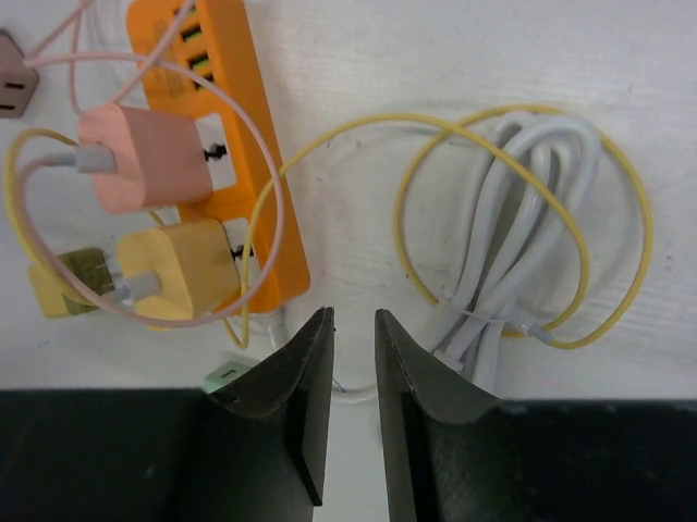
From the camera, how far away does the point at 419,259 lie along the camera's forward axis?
0.698 feet

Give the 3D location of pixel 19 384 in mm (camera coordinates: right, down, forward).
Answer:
(-295, 102, 369)

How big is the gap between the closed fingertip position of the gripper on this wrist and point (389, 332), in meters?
0.03

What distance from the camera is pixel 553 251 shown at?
190 millimetres

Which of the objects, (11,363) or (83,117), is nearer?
(83,117)

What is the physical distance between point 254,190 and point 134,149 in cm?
5.3

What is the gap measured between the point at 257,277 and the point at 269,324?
2.04 inches

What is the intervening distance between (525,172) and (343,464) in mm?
199

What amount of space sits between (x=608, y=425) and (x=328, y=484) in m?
0.27

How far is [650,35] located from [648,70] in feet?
0.04

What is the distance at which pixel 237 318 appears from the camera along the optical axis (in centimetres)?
26.1

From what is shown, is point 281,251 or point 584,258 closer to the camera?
point 584,258

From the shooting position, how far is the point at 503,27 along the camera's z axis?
0.18 m

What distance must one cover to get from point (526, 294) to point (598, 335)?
0.03m

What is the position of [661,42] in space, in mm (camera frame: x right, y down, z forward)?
(115, -85, 160)

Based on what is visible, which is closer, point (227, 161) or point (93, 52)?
point (227, 161)

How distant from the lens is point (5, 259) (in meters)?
0.34

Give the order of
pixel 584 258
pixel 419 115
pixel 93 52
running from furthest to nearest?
pixel 93 52
pixel 419 115
pixel 584 258

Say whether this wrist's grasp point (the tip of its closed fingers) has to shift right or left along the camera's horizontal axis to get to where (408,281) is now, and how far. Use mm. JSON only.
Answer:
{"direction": "right", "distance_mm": 28}

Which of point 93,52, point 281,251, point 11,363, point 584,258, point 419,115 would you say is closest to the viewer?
point 584,258

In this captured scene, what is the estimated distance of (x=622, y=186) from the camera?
174 mm

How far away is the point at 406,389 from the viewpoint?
0.08m

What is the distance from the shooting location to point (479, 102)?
18.7cm

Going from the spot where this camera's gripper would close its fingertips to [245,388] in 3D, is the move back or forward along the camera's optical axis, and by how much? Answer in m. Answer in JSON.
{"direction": "back", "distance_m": 0.070}

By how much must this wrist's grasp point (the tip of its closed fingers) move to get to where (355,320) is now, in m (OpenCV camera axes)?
(0.000, 0.011, 0.084)

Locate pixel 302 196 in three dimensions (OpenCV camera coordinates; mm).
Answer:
(-29, -38, 229)

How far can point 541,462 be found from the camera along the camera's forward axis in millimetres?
31
